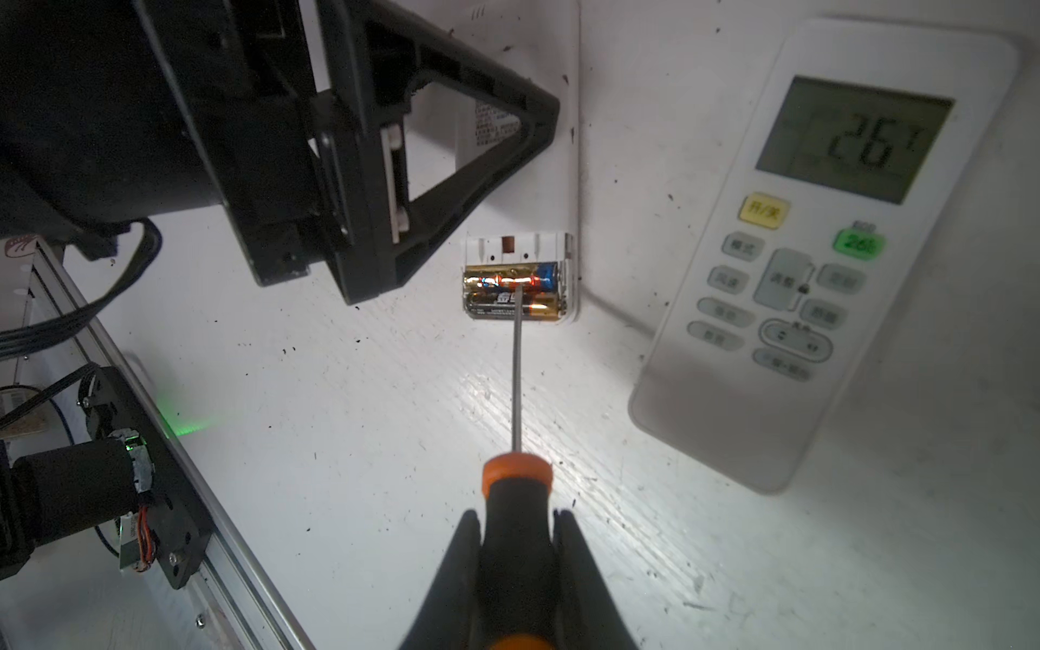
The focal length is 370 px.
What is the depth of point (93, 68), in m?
0.08
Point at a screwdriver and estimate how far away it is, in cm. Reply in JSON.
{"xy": [518, 576], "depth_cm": 6.9}
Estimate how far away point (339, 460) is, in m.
0.22
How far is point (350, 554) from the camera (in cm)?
22.2
